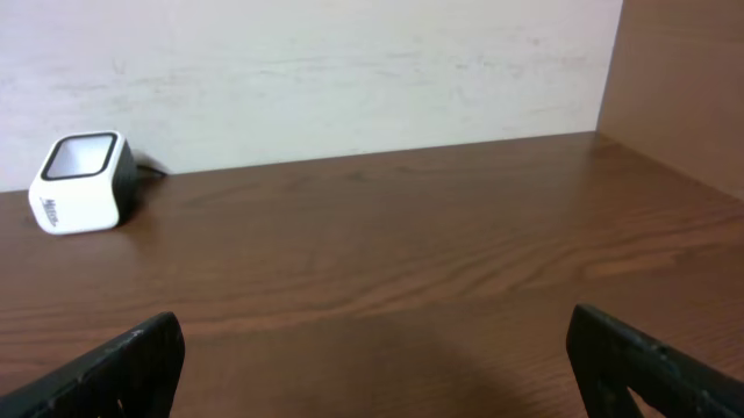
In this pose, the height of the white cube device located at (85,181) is 3.3 inches.
